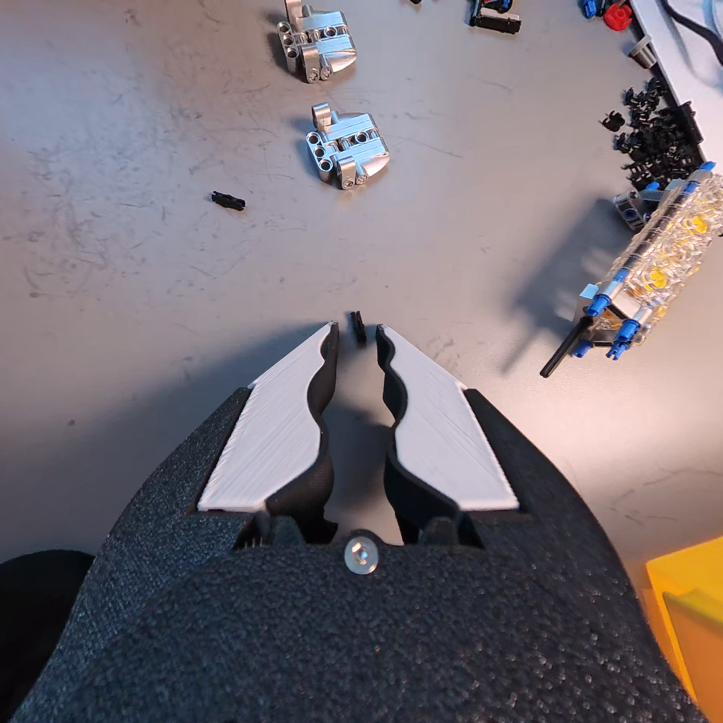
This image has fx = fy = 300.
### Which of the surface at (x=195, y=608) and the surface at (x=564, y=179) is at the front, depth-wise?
The surface at (x=195, y=608).

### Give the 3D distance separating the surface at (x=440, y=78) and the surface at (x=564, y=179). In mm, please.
92mm.

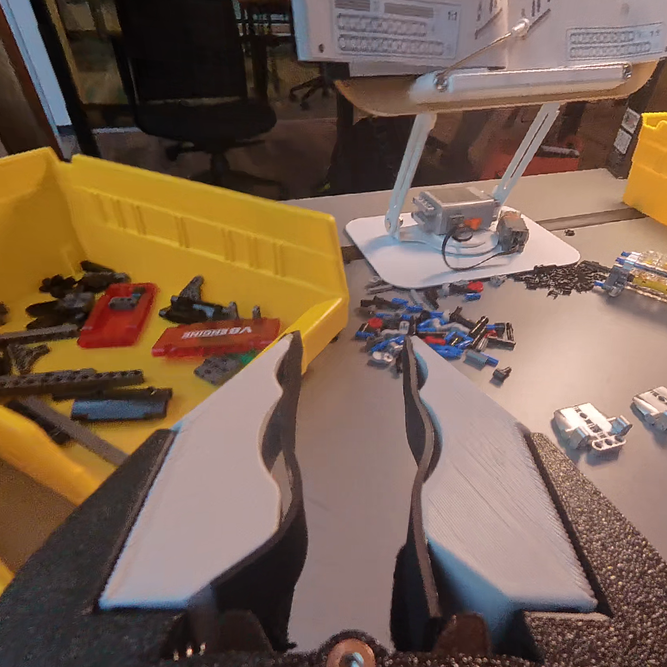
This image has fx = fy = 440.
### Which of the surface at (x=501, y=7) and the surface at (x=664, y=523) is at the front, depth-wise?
The surface at (x=664, y=523).

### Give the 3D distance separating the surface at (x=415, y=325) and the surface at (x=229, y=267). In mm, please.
156mm.

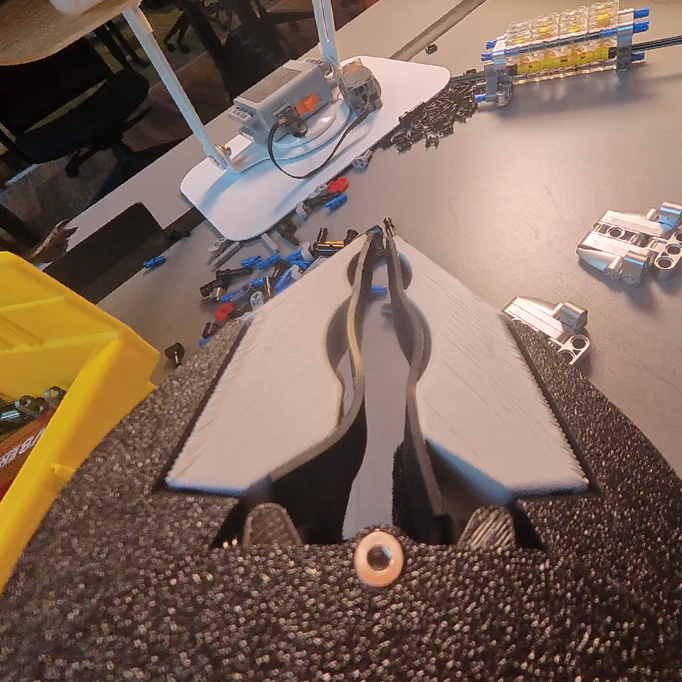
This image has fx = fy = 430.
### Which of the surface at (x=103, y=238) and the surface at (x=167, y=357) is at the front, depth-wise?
The surface at (x=167, y=357).

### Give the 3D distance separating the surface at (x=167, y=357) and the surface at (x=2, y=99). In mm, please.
2121mm.

